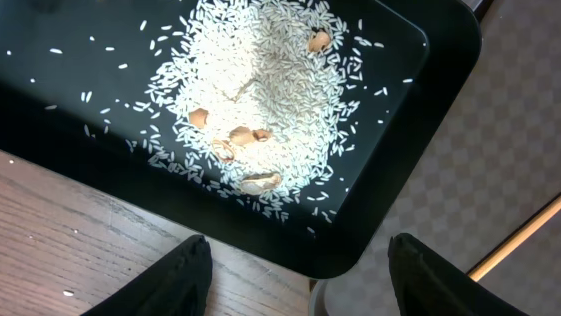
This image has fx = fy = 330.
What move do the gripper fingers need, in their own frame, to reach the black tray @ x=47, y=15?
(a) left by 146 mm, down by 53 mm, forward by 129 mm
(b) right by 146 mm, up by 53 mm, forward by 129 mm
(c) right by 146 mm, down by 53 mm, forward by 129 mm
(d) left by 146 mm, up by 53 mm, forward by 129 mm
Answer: d
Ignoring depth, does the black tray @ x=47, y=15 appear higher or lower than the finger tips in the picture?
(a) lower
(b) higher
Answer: b
